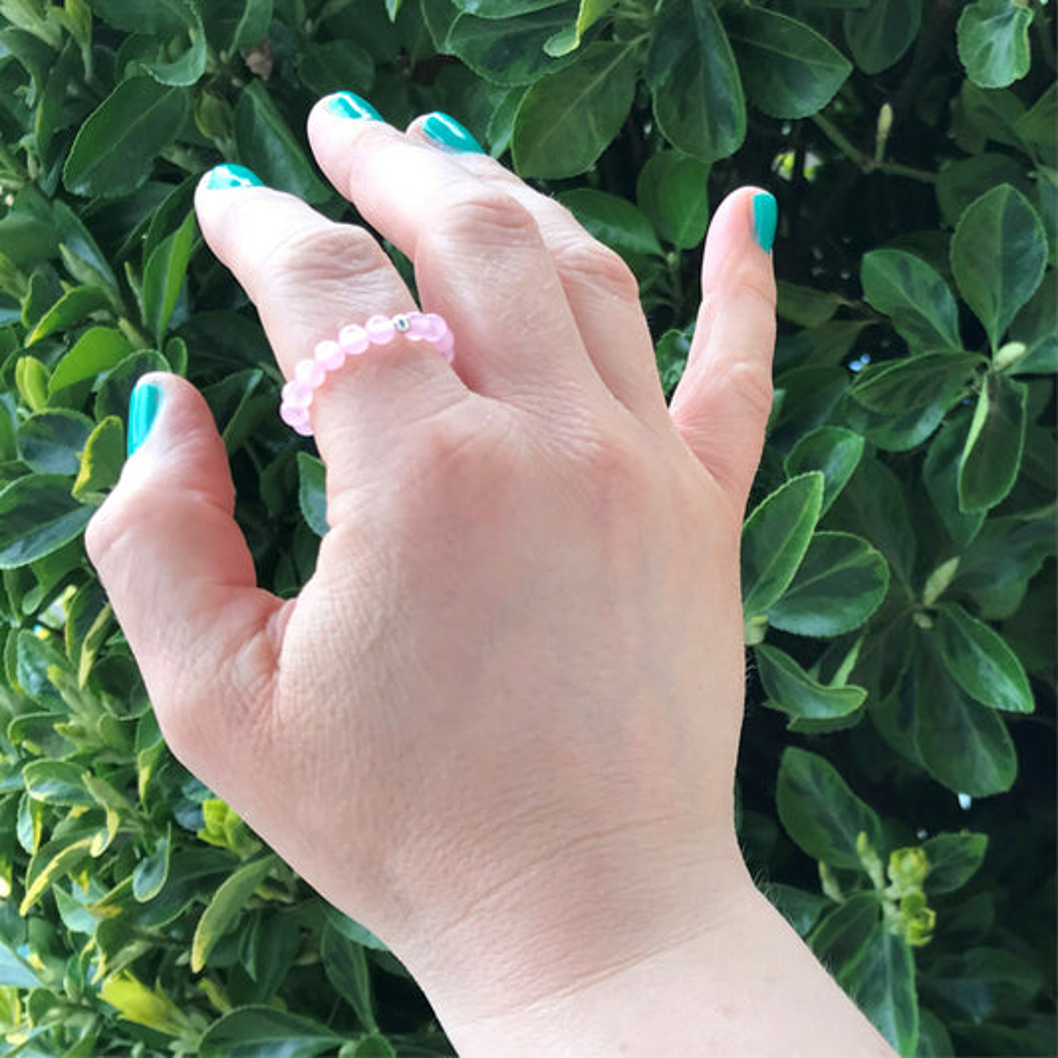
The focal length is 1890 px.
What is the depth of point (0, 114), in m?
0.324
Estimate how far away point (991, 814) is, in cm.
36.5
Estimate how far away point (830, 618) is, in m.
0.300
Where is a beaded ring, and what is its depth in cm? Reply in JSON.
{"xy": [354, 348], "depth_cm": 24.8}
